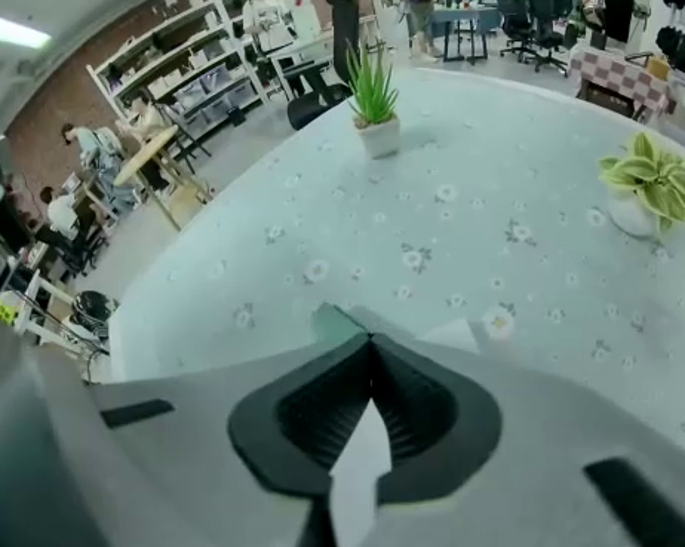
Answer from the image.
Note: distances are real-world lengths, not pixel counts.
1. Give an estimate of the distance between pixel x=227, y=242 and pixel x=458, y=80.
Approximately 48.8 cm.
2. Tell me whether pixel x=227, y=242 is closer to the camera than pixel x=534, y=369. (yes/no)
No.
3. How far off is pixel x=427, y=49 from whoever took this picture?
Approximately 200.6 cm.
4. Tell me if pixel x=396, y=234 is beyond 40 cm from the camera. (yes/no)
No.
